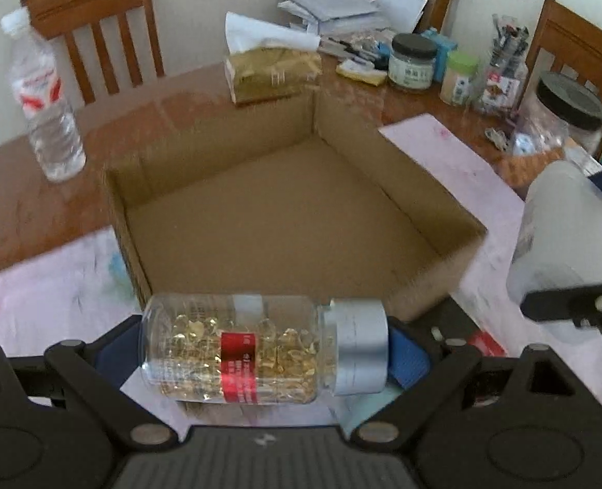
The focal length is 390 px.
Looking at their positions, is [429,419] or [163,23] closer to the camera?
[429,419]

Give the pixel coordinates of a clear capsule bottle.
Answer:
(238, 350)

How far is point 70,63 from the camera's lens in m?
0.904

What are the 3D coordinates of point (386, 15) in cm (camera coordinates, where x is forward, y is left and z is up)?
(118.9, -32.6, 81.1)

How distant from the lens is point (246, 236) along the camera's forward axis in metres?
0.352

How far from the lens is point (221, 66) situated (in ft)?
1.958

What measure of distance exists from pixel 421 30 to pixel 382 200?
111.4 centimetres

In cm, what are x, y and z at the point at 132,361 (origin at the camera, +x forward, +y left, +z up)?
(12.3, 5.9, -4.2)

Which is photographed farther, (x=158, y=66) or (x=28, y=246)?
(x=158, y=66)

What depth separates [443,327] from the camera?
0.305m

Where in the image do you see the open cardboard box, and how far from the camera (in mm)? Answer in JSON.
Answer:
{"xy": [373, 171], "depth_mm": 386}

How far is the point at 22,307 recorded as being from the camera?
30.0 centimetres

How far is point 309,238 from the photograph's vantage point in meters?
0.352

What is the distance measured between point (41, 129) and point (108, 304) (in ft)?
0.751

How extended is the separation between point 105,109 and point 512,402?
2.022 ft

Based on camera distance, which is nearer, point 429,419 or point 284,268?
point 429,419

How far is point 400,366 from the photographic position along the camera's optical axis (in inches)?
4.90

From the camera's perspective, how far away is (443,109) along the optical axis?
1.733ft

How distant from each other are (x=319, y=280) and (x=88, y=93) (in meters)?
1.057
